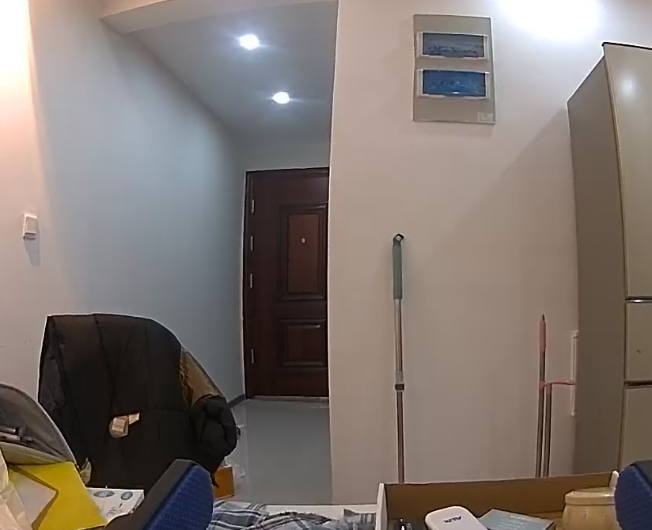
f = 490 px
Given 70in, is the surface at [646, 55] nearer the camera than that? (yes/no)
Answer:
yes
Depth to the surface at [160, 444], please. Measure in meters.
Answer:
1.331
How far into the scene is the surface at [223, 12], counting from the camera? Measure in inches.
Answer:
89.1
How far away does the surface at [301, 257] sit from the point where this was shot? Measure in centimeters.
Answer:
452.7
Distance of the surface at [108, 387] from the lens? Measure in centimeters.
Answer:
136.2
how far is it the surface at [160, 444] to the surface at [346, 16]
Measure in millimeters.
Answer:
1787
